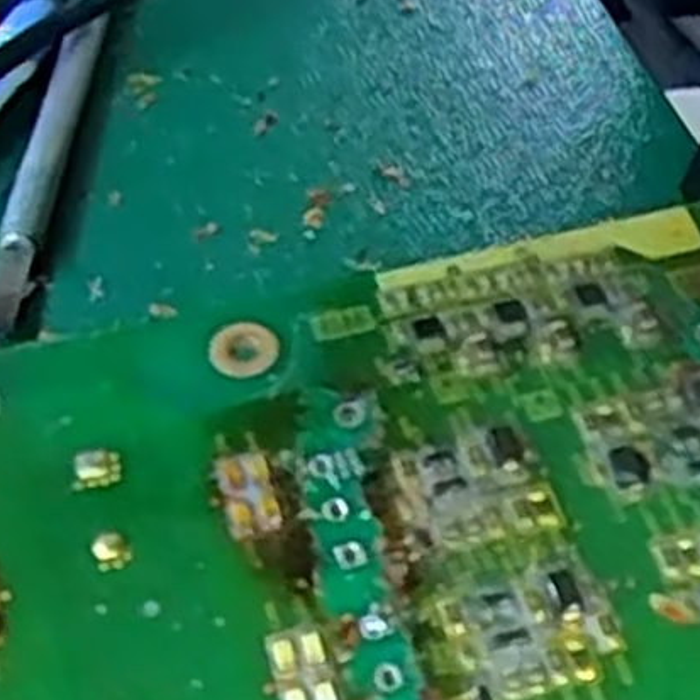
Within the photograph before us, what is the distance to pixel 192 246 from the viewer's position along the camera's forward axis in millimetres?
241

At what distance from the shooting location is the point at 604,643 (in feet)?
0.400

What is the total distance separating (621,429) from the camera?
0.450 ft

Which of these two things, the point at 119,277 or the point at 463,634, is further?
the point at 119,277

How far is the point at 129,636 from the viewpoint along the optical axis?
0.122 metres

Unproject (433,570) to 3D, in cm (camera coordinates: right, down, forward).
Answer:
(0.8, 2.1, 12.7)

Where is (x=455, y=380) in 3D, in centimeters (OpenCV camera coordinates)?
(1.1, 0.3, 14.1)

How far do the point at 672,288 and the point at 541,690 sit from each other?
5.1cm

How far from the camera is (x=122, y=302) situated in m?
0.230

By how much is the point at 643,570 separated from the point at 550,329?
3.0cm

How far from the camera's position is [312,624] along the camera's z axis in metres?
0.123

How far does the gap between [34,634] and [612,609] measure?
5.4 cm

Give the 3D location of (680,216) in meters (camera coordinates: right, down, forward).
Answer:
(0.038, -0.015, 0.155)

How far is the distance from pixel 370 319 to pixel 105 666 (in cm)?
4.8

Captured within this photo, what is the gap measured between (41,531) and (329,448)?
1.18 inches

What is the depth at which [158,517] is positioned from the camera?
0.429ft

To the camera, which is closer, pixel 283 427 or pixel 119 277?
pixel 283 427

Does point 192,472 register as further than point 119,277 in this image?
No

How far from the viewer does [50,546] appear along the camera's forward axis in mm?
128

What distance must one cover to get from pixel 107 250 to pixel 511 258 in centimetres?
10.8

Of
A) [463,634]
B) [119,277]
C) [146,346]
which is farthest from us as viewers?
[119,277]

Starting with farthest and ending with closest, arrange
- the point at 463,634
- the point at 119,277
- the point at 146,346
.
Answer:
the point at 119,277, the point at 146,346, the point at 463,634

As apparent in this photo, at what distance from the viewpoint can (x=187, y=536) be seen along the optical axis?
0.424 ft
